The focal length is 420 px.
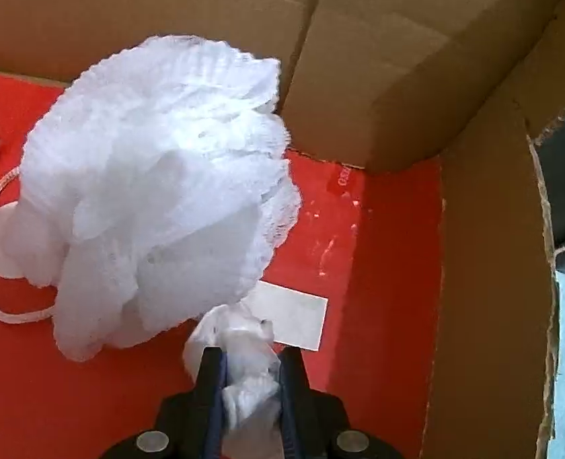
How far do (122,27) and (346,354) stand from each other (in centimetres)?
13.9

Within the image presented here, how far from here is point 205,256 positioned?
0.085 m

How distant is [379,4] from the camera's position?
0.105 metres

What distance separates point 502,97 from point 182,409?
0.124 metres

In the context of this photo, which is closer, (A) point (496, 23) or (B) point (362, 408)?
(A) point (496, 23)

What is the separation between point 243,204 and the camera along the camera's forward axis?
0.275ft

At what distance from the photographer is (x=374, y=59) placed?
12.3 centimetres

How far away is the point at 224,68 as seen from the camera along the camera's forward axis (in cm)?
8.6

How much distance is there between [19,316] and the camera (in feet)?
0.373

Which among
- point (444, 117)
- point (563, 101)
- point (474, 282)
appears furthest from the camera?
point (444, 117)

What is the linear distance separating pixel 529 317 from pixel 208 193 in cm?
7.4

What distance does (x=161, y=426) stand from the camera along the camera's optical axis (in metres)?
0.078

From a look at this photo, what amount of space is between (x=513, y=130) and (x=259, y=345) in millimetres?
96

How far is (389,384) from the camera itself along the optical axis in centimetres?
12.3

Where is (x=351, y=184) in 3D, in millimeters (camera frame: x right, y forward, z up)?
(28, 168, 18)

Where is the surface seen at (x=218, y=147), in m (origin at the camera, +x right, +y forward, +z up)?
(-0.012, 0.080, 0.016)

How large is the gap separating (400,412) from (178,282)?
0.270 ft

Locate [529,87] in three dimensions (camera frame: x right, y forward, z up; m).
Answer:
(0.070, 0.098, 0.041)

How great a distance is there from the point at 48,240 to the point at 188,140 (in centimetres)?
4.3

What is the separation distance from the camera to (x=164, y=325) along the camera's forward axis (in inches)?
3.63

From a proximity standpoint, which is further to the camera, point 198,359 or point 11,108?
point 11,108

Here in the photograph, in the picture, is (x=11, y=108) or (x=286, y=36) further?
(x=11, y=108)

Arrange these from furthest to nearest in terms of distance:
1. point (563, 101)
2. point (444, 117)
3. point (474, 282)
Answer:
point (444, 117)
point (474, 282)
point (563, 101)
